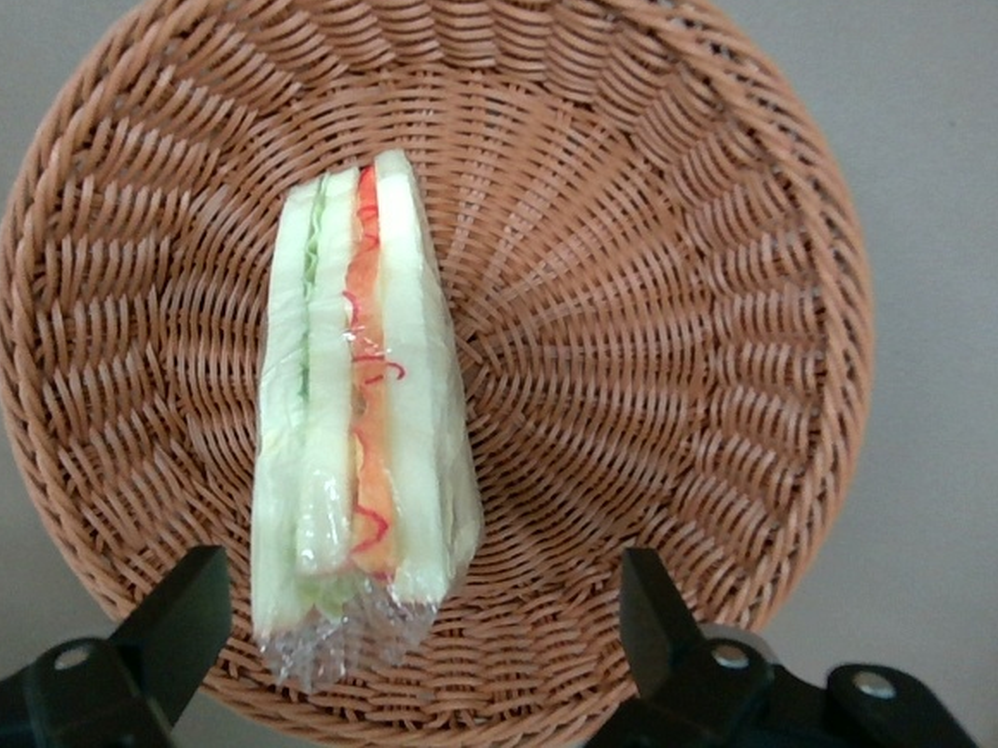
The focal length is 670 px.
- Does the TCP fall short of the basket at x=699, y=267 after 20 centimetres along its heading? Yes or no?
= no
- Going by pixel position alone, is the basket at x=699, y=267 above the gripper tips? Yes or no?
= yes
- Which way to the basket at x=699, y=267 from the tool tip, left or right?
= right
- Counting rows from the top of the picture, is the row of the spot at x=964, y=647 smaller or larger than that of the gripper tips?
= larger
